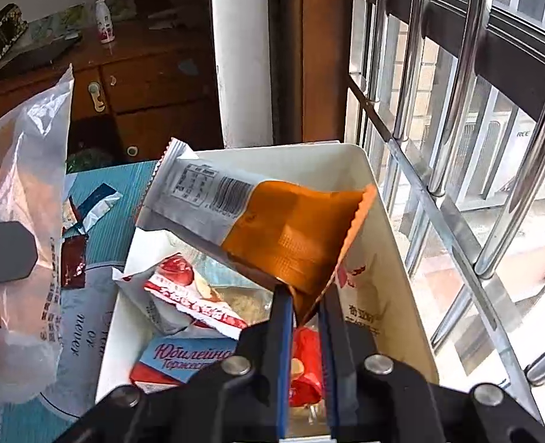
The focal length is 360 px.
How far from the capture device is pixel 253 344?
3.59 inches

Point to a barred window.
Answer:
(538, 91)

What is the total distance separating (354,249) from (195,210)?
299 mm

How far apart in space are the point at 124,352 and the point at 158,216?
178 millimetres

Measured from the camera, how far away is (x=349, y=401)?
0.230ft

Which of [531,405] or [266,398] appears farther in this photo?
[531,405]

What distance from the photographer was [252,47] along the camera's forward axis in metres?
0.655

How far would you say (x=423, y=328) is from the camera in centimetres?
24.0

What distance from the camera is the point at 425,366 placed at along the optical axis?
0.231m

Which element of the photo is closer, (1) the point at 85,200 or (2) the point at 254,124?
(1) the point at 85,200

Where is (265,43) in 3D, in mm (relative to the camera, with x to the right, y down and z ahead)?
(-20, -361, 666)

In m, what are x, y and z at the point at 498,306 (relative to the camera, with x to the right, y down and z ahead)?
(0.198, 0.079, 0.267)

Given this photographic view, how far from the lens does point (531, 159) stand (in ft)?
0.671

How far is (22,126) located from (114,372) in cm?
20.8

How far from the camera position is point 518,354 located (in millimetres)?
232

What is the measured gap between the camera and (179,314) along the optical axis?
0.248 m

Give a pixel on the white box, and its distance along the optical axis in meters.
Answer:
(379, 243), 0.350 meters

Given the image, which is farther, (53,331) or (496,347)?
(496,347)

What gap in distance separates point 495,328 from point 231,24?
2.066ft
